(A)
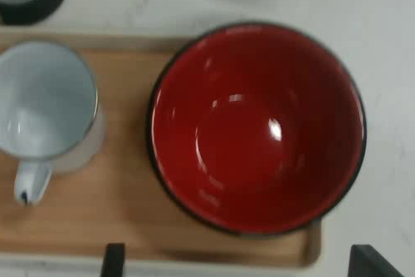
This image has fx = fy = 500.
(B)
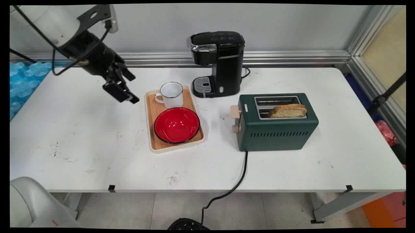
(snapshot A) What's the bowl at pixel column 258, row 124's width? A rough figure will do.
About 16 cm
